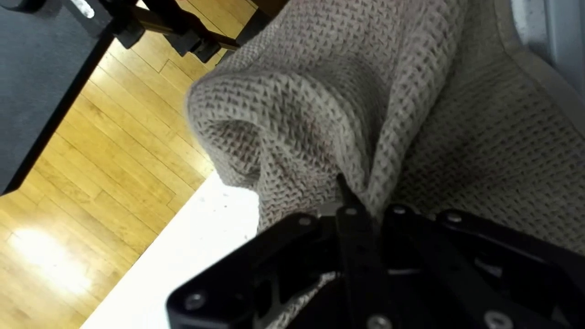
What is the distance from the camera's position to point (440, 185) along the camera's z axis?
15.0cm

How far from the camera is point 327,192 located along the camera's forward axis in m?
0.152

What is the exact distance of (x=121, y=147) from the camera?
1.122m

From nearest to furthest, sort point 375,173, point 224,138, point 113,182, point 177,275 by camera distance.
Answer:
point 375,173, point 224,138, point 177,275, point 113,182

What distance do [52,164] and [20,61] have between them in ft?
3.769

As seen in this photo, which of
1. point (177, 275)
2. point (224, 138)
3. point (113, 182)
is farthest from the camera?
point (113, 182)

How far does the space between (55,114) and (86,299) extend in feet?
4.504

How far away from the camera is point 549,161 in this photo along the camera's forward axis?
0.473 ft

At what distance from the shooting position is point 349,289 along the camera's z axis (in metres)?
0.080

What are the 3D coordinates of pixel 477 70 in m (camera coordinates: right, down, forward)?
(0.082, -0.041, 0.150)

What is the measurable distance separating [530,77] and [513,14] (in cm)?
3.0

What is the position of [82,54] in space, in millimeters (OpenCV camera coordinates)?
(-143, -72, 225)

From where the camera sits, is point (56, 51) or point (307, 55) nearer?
point (307, 55)

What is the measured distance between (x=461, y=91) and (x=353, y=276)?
0.106 m

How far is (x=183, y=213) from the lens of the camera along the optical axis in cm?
20.2

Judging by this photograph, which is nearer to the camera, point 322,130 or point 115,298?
point 322,130

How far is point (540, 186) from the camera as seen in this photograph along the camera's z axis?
14.4 cm

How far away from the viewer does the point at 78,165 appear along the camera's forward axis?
1156 mm

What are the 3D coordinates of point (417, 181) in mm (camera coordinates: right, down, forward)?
(55, 9, 149)

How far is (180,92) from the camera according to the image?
3.454 ft

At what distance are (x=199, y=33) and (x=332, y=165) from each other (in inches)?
7.47

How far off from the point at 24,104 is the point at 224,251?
181 millimetres

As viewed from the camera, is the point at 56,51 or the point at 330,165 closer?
the point at 330,165
